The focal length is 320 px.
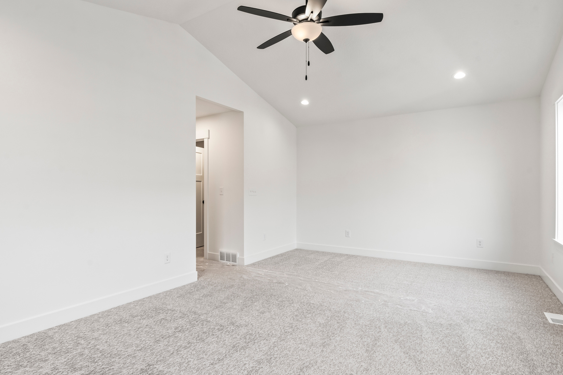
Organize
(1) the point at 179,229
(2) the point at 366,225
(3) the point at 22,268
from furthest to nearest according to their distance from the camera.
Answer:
(2) the point at 366,225, (1) the point at 179,229, (3) the point at 22,268

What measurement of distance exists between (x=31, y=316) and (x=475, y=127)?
18.4 feet

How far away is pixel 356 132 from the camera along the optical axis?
5.62m

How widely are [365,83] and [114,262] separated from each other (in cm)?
377

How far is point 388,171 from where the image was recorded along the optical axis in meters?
5.34

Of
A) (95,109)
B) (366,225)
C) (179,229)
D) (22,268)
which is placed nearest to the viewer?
(22,268)

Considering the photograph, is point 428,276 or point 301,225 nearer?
point 428,276

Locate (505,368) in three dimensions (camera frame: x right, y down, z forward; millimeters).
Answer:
(1401, 1142, 2084)

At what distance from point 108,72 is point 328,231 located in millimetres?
4254

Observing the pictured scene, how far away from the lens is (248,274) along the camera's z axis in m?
4.22

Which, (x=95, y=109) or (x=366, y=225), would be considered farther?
(x=366, y=225)

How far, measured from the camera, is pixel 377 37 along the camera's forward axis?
11.5 feet

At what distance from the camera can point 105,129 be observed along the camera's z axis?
2.98 m

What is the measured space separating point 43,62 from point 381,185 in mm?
4705

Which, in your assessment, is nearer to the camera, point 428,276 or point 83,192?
point 83,192

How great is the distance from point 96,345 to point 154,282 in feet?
3.73

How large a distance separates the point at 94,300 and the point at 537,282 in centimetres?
495

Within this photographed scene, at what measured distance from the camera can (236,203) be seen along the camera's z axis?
4820 mm

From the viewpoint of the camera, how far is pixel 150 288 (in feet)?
11.0

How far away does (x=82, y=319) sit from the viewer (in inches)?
107

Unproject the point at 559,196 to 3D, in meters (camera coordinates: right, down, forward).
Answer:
(2.89, 0.10, 3.54)

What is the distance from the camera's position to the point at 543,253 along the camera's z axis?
13.7 ft

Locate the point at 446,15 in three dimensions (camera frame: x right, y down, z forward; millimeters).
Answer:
(1527, -1605, 3128)
